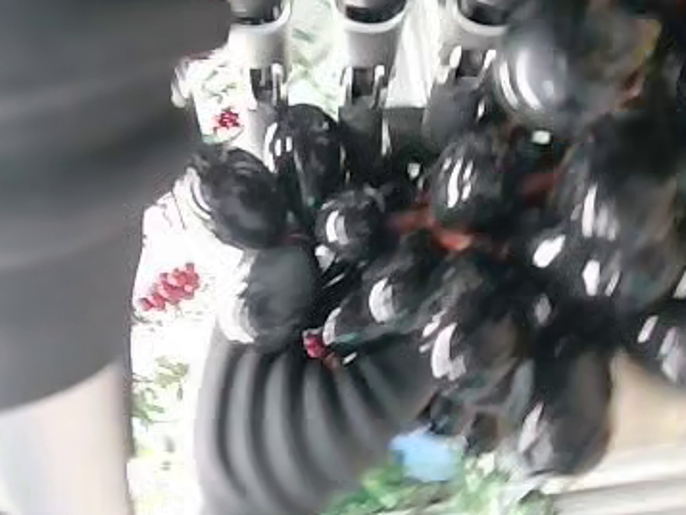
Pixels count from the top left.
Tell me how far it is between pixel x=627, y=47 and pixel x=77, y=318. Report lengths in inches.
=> 4.3
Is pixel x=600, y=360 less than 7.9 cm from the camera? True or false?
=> False.
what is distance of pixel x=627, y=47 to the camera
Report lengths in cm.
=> 12.2
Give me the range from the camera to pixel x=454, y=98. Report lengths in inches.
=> 6.2
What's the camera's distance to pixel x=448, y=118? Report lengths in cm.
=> 16.3
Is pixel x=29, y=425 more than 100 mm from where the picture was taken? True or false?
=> False.
